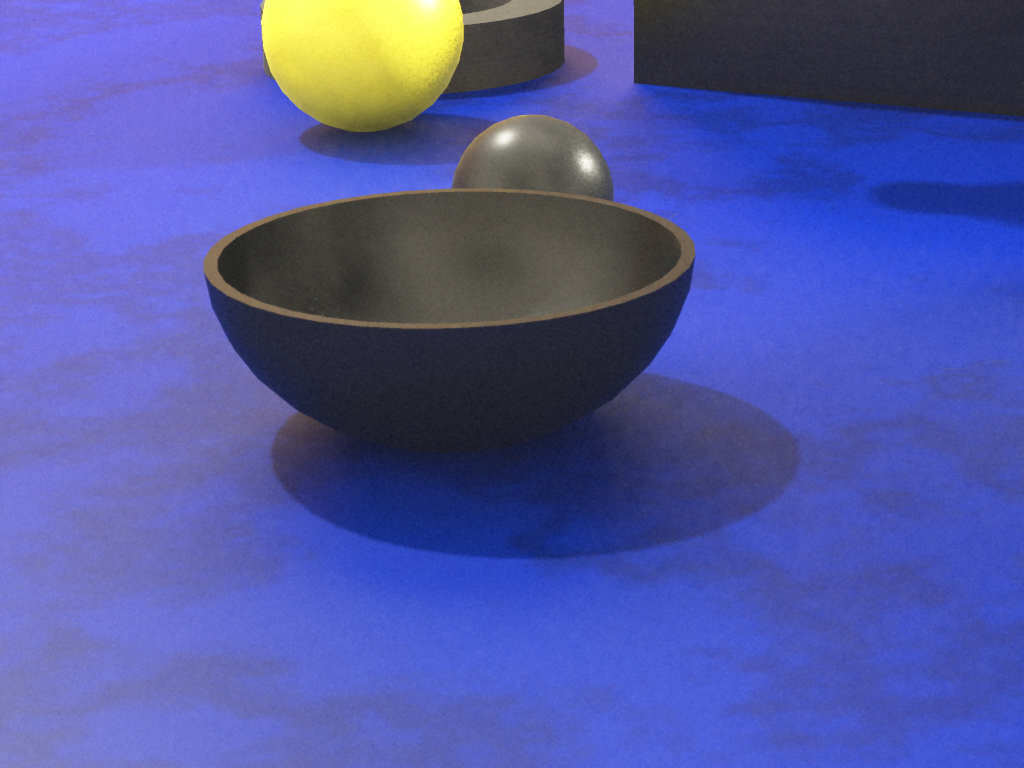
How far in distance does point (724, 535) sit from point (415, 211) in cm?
13.9

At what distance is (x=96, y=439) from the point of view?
1.663ft

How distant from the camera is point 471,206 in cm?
55.1

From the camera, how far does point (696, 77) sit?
82.3cm

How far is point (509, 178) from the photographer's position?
0.587 metres

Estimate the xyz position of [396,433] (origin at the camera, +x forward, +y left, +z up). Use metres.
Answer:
(0.476, 0.024, -0.010)

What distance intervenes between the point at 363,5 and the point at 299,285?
0.220 meters

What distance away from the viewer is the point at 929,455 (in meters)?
0.486

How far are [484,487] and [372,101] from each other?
0.295m

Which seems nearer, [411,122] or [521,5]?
[411,122]

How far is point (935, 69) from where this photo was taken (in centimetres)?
78.1

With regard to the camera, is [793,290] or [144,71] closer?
[793,290]

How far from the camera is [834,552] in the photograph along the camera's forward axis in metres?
0.440

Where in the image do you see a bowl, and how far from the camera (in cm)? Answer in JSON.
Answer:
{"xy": [451, 281], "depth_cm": 55.0}

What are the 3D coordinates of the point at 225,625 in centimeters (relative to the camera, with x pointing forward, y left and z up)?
(41.6, 5.2, -4.3)

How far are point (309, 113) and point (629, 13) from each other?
0.241 m

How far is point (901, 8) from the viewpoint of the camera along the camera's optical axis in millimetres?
780
